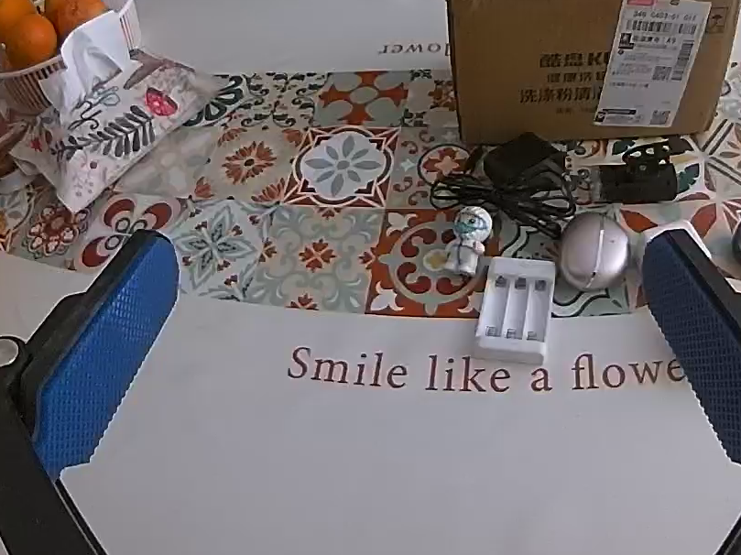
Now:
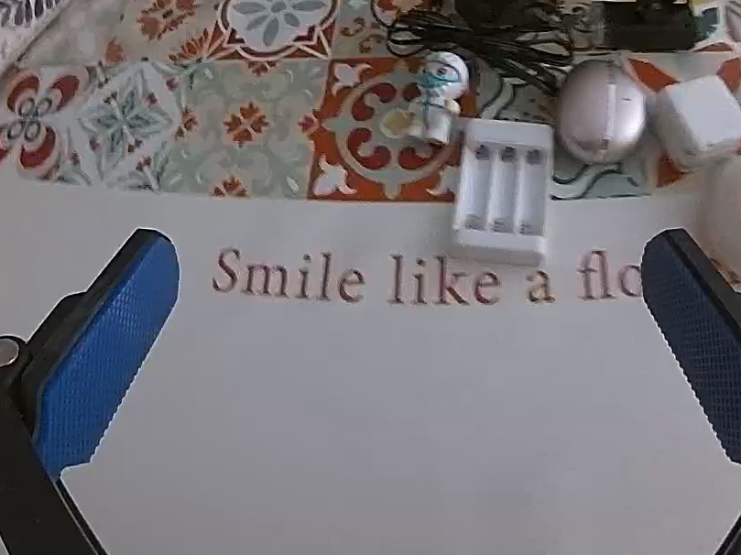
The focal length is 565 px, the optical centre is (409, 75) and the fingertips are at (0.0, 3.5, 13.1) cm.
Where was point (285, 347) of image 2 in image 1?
[342, 420]
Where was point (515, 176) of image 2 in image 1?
[525, 299]
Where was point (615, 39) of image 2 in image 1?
[608, 195]
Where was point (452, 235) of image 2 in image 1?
[475, 341]
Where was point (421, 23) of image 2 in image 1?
[457, 183]
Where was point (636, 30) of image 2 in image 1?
[624, 188]
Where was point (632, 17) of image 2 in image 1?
[622, 178]
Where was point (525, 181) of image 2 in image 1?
[533, 303]
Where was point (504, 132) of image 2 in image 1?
[518, 267]
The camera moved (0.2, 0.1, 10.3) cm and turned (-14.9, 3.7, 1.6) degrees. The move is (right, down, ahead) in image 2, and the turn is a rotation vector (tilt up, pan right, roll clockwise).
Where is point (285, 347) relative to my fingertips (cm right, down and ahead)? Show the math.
Same point in image 1: (342, 420)
Lens distortion: too large to triangulate
Depth by eye ≈ 25.0 cm
Right of the camera ≈ -6.1 cm
Down from the camera ≈ 13.4 cm
Offset = (right, down, depth) - fingertips = (-6.1, 13.4, 25.0) - (0.0, 3.5, 13.1) = (-6.1, 9.9, 11.9) cm
Between the fingers? no
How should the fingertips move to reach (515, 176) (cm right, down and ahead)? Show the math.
Same point in image 1: (525, 299)
Lens distortion: too large to triangulate
Depth by eye ≈ 29.0 cm
Right of the camera ≈ 5.6 cm
Down from the camera ≈ 5.3 cm
Offset = (right, down, depth) - fingertips = (5.6, 5.3, 29.0) - (0.0, 3.5, 13.1) = (5.6, 1.8, 15.9) cm
Between the fingers? no
